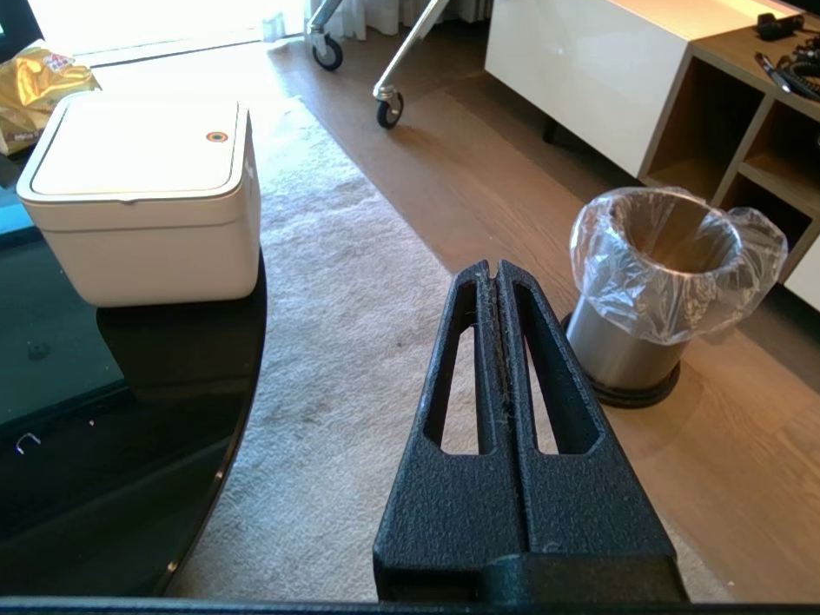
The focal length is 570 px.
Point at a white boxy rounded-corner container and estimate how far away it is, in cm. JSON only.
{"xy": [136, 188], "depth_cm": 39.2}
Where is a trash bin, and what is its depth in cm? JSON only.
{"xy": [700, 290], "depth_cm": 75.9}
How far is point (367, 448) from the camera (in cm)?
90.0
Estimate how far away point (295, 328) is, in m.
1.06
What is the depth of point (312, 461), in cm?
87.9
